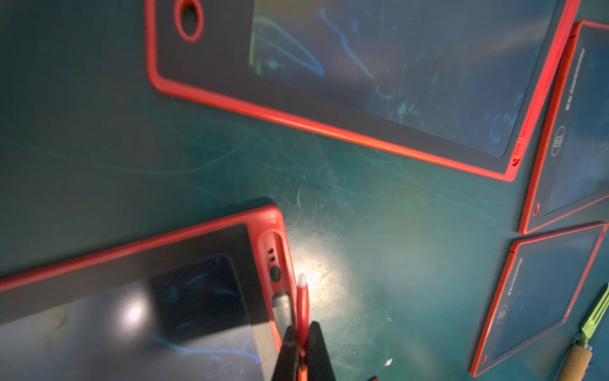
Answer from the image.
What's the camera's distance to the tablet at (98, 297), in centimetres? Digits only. 7.3
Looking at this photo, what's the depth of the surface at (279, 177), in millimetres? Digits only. 89
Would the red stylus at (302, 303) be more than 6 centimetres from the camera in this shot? yes
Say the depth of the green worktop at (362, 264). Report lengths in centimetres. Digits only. 12.1
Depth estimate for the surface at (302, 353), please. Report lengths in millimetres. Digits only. 86
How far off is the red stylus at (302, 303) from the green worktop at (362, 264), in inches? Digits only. 1.9
